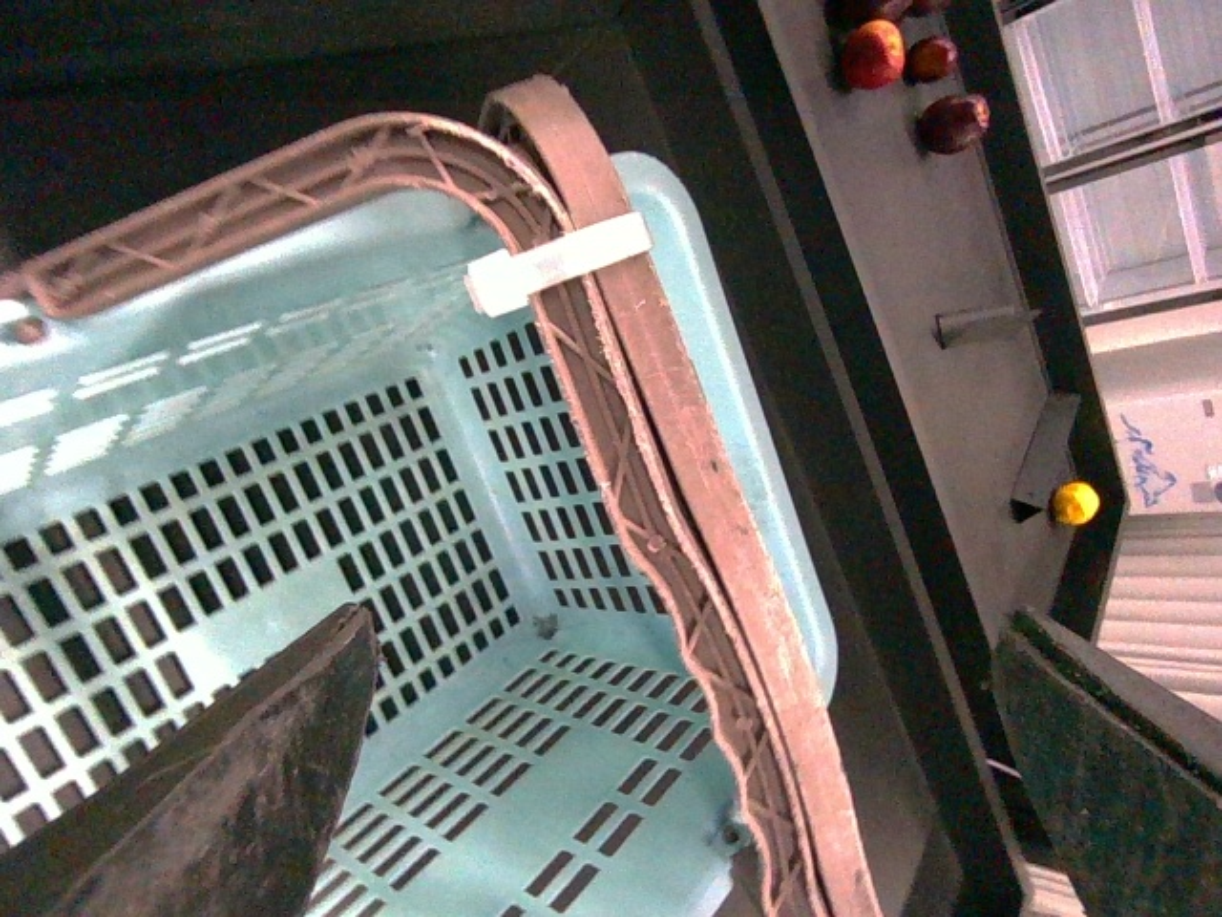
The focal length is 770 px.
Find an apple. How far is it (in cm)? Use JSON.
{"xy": [871, 58], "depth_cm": 87.3}
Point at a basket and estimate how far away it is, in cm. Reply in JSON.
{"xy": [294, 434], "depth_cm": 39.3}
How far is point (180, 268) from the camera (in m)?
0.152
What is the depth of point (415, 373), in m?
0.440
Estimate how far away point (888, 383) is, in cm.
74.4
